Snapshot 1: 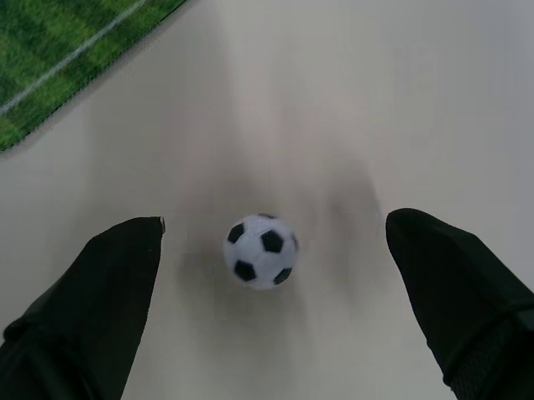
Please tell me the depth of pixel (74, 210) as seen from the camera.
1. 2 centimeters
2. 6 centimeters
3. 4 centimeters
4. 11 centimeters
4.
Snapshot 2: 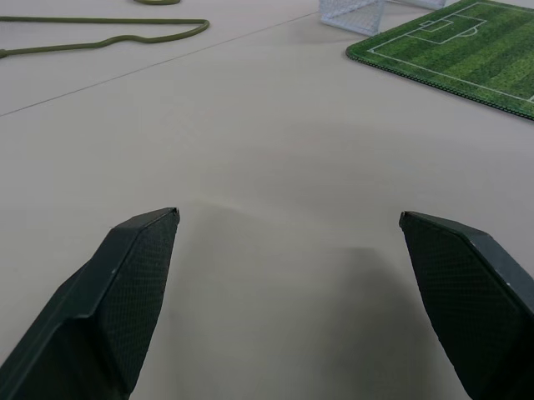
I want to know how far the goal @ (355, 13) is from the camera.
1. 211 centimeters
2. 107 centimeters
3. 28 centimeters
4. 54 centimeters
3.
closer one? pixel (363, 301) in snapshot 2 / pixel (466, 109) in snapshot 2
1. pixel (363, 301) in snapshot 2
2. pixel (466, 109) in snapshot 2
1.
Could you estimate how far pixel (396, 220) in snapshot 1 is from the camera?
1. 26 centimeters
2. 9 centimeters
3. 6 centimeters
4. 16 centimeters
2.
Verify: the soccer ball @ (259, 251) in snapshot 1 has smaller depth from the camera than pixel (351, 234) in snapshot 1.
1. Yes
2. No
1.
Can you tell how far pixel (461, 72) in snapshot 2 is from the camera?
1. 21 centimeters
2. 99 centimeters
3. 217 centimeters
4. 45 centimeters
1.
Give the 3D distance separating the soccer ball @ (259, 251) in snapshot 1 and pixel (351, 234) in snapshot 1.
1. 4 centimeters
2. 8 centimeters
1.
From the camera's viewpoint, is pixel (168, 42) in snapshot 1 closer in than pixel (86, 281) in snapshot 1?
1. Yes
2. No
2.
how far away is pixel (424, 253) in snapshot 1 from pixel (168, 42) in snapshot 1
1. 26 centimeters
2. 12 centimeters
2.
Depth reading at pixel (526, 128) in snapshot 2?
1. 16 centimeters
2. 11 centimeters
1.
